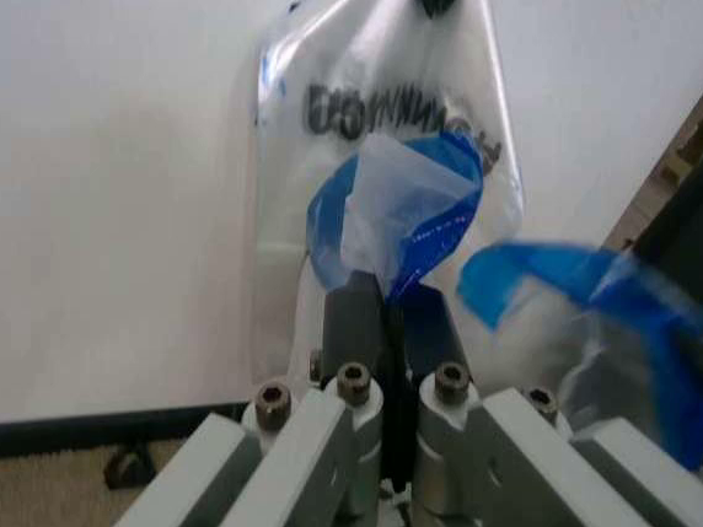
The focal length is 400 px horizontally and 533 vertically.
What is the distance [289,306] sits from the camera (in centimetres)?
44.3

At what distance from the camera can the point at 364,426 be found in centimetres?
8.6

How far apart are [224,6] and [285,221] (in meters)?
0.149

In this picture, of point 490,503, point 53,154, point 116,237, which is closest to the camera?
point 490,503

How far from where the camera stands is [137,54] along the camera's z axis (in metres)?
0.331

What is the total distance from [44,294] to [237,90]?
26.0cm

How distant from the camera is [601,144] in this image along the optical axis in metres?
0.587

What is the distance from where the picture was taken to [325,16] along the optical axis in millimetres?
336

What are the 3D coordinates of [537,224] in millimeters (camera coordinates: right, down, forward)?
(290, -45, 629)

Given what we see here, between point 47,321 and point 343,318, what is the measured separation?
1.487 feet

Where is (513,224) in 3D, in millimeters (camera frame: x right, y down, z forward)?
(158, -29, 395)

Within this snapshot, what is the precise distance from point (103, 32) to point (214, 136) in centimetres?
10.7

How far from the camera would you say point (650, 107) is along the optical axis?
23.01 inches

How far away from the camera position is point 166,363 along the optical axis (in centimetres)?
51.2

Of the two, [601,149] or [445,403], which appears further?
[601,149]

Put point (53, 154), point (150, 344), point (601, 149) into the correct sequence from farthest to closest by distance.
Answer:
point (601, 149) → point (150, 344) → point (53, 154)

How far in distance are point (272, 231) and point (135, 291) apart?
0.178 metres

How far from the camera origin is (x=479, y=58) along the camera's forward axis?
371mm

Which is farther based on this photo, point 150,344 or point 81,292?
point 150,344

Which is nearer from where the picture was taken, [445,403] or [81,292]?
[445,403]

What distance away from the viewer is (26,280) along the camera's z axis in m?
0.393

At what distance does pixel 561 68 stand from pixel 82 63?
0.502 meters

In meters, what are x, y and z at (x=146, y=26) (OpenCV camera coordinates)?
(-0.166, -0.144, 0.324)
